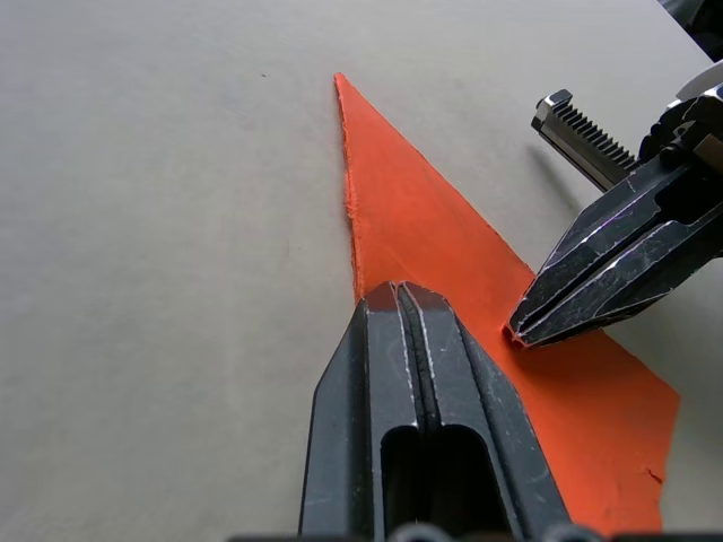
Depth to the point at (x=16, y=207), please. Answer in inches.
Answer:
3.2
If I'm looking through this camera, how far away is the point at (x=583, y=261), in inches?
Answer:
4.6
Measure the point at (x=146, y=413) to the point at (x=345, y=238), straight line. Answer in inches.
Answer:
2.3
